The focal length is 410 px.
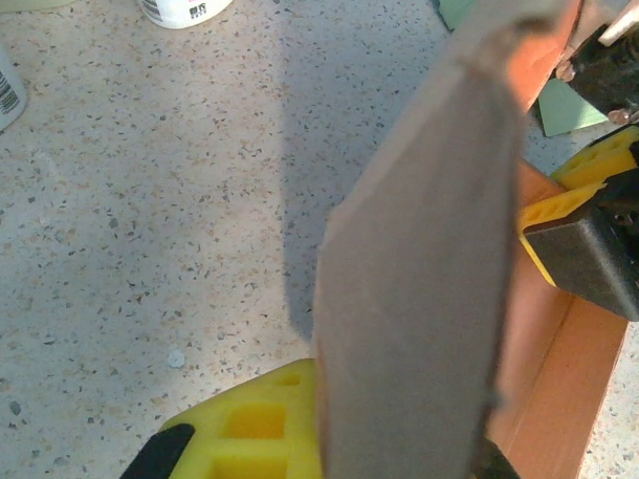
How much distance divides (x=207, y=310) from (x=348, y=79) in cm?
15.9

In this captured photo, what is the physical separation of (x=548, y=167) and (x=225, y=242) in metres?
0.20

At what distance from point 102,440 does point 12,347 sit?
5.5 centimetres

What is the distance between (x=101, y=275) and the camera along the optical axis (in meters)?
0.19

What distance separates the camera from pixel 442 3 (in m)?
0.27

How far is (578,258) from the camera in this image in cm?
15.7

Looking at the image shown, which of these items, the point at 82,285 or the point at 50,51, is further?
the point at 50,51

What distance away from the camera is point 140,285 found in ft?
0.61

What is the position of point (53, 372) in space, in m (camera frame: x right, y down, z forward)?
(-0.112, 0.056, 0.170)

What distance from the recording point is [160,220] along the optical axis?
0.20 meters

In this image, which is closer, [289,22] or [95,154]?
[95,154]

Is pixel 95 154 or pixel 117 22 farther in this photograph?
pixel 117 22

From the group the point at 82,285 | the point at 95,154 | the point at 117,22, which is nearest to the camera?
the point at 82,285

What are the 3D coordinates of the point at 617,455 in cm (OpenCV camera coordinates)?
(14.9, 10.8, 20.4)

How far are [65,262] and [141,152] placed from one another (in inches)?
2.55

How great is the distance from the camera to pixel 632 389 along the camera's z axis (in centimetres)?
21.7

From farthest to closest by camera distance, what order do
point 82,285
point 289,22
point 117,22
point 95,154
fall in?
point 289,22
point 117,22
point 95,154
point 82,285

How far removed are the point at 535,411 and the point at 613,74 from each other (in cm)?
14.4

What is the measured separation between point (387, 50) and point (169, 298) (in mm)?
199

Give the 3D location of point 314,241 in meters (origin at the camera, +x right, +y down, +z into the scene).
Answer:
(-0.002, 0.001, 0.210)

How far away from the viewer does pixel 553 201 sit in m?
0.17

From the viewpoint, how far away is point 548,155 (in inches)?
10.12

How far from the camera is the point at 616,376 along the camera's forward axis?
0.22 meters
